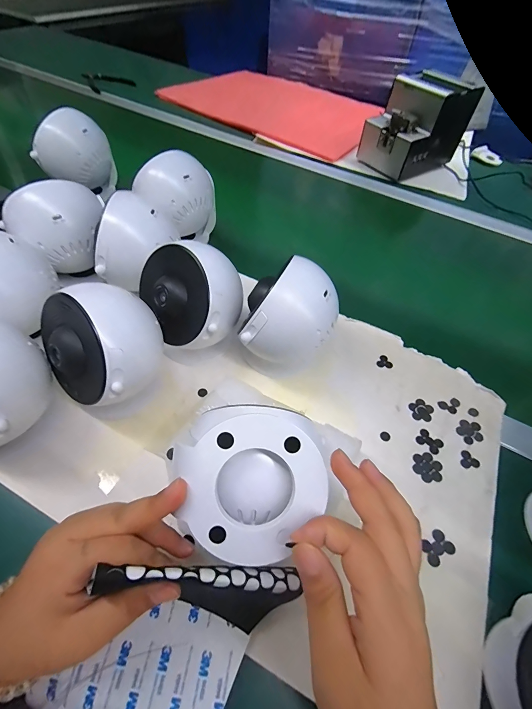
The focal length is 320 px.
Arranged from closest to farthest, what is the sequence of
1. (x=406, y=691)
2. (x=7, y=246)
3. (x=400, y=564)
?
(x=406, y=691) < (x=400, y=564) < (x=7, y=246)

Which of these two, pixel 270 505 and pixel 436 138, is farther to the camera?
pixel 436 138

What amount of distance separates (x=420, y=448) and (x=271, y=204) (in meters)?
1.025

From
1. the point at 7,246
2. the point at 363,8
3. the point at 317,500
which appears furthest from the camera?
the point at 363,8

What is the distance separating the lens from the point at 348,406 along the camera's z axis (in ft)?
1.161

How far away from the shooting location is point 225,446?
0.622 ft

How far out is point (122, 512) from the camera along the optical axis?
0.185 metres

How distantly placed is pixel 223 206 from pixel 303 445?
42.81 inches

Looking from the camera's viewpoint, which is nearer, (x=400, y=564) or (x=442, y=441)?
(x=400, y=564)

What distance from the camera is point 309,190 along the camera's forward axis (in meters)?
1.107

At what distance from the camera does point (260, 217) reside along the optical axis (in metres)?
1.163

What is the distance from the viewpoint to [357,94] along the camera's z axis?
951mm

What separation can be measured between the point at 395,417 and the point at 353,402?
0.048 m

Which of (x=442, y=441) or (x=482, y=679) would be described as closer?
(x=482, y=679)

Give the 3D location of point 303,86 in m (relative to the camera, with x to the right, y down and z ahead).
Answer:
(0.111, -0.799, 0.957)

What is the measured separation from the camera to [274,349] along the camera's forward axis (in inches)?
12.32

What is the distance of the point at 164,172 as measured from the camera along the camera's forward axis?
1.333 feet

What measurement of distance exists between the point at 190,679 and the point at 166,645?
2.5 centimetres

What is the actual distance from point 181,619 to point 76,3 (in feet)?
7.339

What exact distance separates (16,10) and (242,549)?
2.217 metres

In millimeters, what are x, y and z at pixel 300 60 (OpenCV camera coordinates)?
(103, -877, 956)

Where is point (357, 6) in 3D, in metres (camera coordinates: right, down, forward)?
(0.229, -0.872, 0.803)

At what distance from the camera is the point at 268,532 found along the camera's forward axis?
0.623 feet
